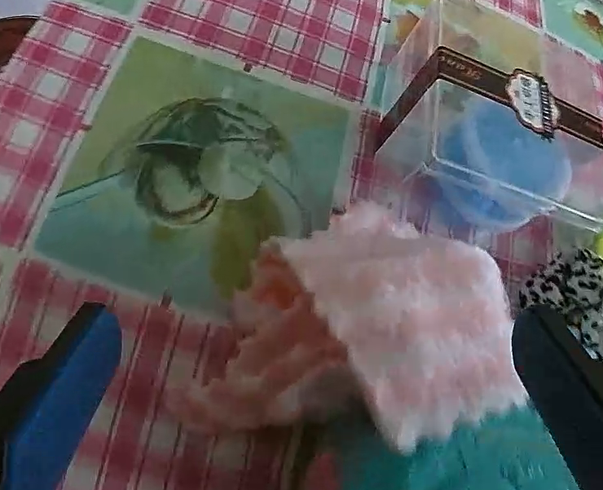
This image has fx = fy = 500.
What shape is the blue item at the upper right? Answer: It looks rounded.
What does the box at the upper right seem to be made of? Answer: Clear plastic
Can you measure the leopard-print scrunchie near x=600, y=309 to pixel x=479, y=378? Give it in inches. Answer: 4.4 inches.
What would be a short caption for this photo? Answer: Gripper over a cluttered tabletop
